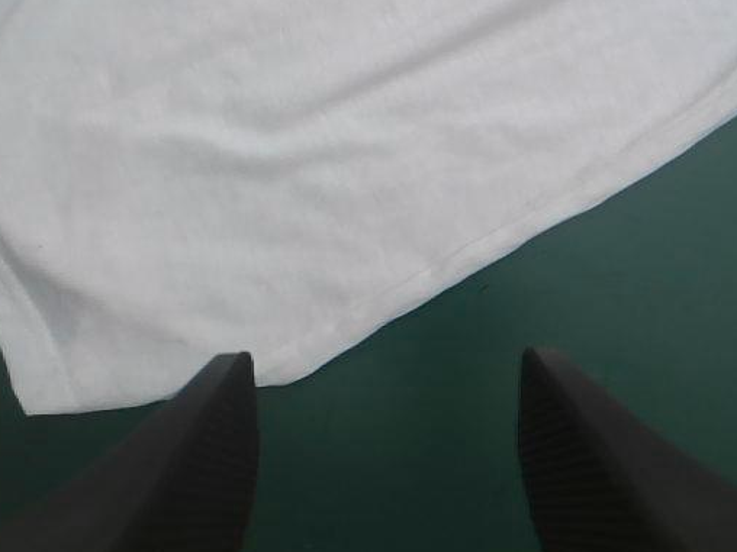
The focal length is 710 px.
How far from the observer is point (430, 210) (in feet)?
0.94

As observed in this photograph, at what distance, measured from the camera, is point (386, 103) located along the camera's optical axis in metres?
0.28

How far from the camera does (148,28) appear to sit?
0.28 m

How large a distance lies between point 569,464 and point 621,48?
223 mm

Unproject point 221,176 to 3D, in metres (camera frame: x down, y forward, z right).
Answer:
(-0.040, 0.287, -0.059)

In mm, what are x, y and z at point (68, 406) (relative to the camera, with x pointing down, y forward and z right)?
(53, 301, -122)

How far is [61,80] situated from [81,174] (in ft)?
0.13

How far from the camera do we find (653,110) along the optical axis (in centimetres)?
27.6

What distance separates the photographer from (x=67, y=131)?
0.29m

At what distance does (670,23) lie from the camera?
0.27 metres

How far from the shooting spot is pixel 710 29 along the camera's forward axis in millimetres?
272

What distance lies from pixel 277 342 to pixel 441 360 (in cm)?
6.6

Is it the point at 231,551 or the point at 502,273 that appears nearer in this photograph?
the point at 231,551

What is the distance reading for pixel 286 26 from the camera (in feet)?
0.91

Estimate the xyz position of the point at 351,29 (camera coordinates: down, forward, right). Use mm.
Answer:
(-98, 279, -7)

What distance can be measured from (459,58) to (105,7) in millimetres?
144

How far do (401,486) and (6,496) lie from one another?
16.2 centimetres

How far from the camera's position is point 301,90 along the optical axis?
0.925ft

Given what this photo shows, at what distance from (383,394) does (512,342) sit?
2.19 inches

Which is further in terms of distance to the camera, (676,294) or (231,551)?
(676,294)

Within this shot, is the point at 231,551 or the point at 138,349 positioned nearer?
the point at 231,551
